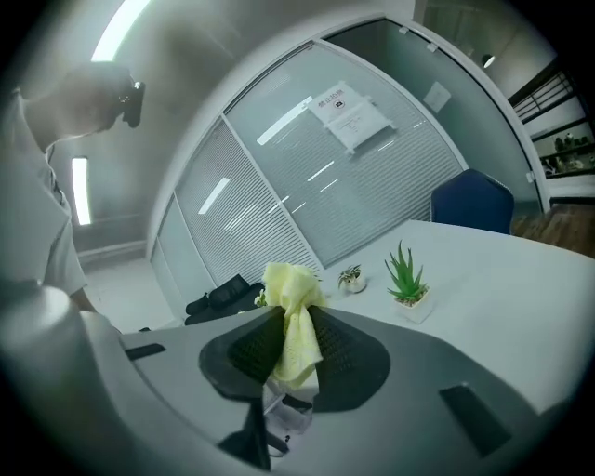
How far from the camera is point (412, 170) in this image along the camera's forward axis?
2.011ft

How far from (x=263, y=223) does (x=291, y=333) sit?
3.117ft

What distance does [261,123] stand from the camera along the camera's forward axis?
2.958ft

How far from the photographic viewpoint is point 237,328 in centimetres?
6.5

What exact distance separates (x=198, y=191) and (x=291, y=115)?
1134mm

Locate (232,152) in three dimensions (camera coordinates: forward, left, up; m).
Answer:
(1.029, 0.527, 0.720)

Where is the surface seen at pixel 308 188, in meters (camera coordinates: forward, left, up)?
(0.857, -0.083, 0.307)

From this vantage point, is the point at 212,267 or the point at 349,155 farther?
the point at 212,267

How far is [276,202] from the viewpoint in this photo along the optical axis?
93.8 centimetres

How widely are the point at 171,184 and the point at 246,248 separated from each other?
1.541 meters

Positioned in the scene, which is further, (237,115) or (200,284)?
(200,284)

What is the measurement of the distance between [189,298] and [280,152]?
2.208m

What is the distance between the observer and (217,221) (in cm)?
118.8

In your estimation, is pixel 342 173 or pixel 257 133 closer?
pixel 342 173

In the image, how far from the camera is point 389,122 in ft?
1.965

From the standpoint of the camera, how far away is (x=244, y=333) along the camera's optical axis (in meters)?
0.062

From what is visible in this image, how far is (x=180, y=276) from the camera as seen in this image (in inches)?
64.91

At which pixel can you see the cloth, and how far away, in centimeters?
[294,320], 10.0 centimeters
